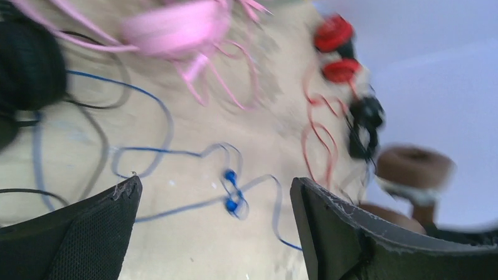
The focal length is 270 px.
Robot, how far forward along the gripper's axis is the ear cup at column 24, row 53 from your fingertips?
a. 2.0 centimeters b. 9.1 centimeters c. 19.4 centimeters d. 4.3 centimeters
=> b
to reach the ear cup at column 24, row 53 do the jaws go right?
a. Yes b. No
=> b
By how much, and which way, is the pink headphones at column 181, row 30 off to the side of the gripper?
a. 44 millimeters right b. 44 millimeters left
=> b
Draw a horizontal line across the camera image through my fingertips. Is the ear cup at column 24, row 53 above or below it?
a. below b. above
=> b
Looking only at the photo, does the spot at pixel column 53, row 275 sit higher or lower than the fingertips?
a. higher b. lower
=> b
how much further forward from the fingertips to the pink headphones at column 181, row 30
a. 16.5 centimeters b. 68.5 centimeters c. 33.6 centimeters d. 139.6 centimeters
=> a
